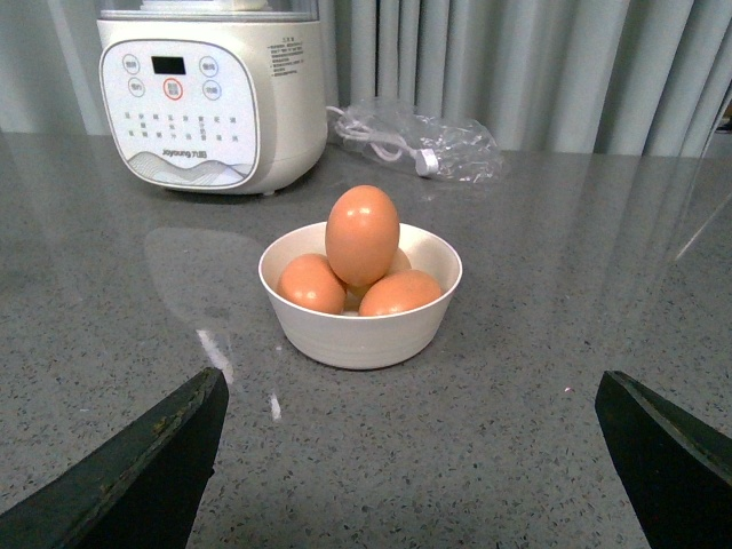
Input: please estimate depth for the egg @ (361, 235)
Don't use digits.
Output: twenty-five centimetres
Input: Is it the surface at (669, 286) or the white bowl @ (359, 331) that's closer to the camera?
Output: the white bowl @ (359, 331)
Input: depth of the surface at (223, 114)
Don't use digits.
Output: forty-one centimetres
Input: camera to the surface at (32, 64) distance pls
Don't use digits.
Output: seventy centimetres
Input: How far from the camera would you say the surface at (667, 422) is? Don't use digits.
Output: eight centimetres
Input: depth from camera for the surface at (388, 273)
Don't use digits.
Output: twenty-eight centimetres
